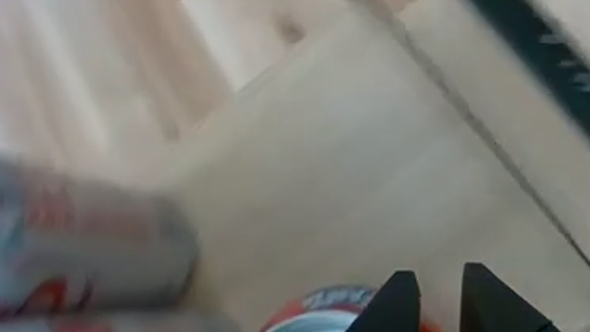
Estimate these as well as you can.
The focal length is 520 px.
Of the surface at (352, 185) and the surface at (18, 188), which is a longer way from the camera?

the surface at (352, 185)

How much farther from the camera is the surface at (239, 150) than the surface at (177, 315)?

4.5cm

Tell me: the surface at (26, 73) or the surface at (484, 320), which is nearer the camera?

the surface at (484, 320)

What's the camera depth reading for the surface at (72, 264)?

19.5cm

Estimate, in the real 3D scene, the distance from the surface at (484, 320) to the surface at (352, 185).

18.4cm

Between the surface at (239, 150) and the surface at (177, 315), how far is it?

9.1cm

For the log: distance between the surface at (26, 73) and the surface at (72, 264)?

25.6cm

